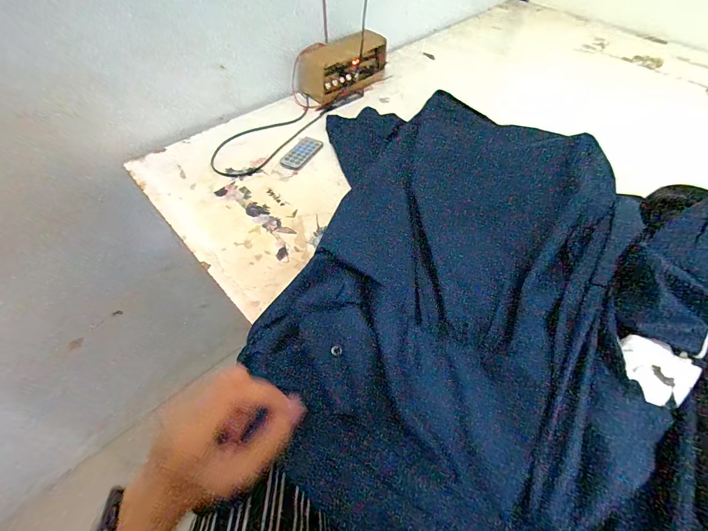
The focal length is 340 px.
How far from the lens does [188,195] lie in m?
0.55

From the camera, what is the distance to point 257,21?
611 millimetres

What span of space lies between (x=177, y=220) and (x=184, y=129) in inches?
8.44

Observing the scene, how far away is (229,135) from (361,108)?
0.826ft

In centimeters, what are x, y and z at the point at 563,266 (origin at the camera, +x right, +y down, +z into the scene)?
(23.6, 0.1, 38.6)

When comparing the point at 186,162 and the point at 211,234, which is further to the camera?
the point at 186,162

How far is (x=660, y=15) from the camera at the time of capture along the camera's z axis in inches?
42.99

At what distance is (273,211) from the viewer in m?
0.53

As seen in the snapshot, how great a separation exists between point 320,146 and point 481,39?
0.60 m

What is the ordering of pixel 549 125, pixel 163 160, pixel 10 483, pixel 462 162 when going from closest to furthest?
pixel 462 162, pixel 163 160, pixel 549 125, pixel 10 483

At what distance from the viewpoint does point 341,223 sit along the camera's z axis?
43.8 cm

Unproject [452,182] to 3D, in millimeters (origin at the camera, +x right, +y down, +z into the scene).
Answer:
(142, -121, 498)

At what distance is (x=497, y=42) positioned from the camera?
2.881ft

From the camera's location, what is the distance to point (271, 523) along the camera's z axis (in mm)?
423

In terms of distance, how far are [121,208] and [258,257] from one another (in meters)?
0.33

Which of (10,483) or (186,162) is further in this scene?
(10,483)

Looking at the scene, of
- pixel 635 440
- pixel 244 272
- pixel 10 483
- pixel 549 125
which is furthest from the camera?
pixel 10 483

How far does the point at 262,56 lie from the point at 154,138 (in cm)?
25.7

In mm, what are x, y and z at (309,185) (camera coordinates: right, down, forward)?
(-72, -131, 559)

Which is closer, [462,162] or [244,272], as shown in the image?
[244,272]

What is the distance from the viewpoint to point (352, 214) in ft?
1.47

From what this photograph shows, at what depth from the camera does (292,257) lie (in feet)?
1.55

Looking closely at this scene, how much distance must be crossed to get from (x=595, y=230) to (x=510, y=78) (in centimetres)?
55.3
